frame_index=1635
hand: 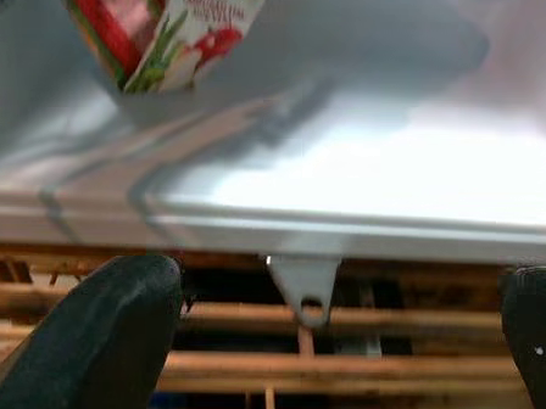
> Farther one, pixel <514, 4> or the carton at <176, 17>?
pixel <514, 4>
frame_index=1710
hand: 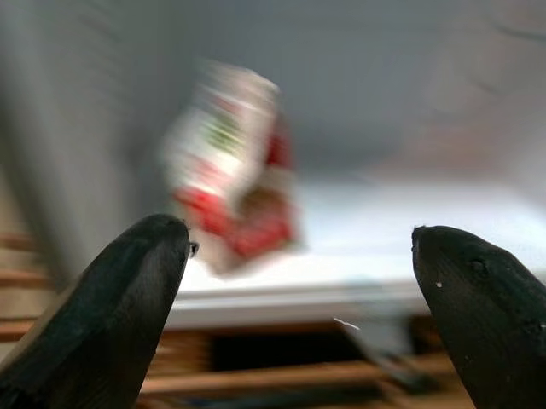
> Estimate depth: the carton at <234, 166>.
211 mm
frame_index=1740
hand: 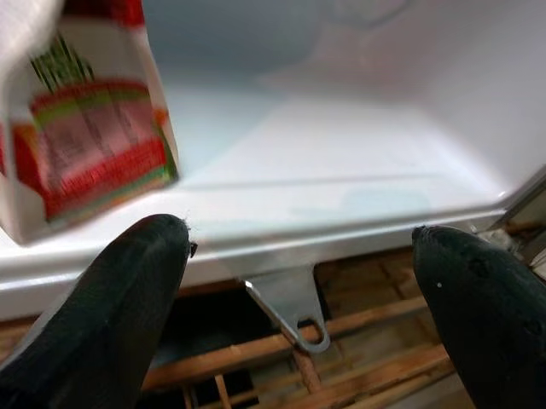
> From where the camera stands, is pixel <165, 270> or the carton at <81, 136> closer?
pixel <165, 270>
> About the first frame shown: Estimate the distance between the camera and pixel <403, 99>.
325 mm
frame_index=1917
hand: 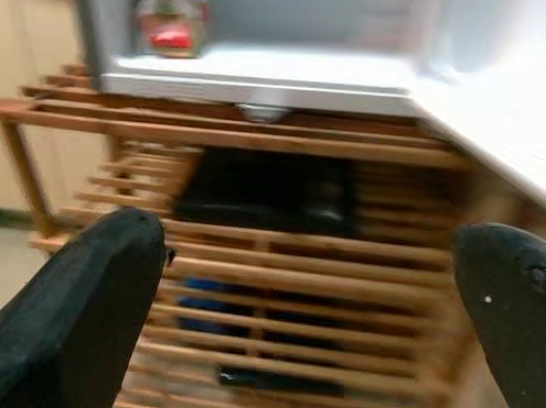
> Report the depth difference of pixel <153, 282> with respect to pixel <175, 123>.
-333 mm
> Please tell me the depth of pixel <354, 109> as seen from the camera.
436 mm
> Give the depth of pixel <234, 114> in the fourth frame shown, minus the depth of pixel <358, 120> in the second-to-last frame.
195 mm
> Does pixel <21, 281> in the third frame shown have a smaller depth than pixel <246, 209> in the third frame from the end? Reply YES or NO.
YES
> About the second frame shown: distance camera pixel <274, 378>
205 mm
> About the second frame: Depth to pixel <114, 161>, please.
207 mm
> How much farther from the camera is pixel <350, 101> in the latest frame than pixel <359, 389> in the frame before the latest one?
280 mm
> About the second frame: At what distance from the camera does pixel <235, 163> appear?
211 mm
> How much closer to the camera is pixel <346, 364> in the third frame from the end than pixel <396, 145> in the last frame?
187 mm
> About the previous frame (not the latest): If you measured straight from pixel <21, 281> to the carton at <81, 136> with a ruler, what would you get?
50 mm
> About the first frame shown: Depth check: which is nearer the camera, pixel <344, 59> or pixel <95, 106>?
pixel <95, 106>
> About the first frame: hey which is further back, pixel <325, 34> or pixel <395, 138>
pixel <325, 34>
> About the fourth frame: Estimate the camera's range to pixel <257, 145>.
402 mm
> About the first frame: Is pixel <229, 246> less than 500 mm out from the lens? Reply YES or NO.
YES
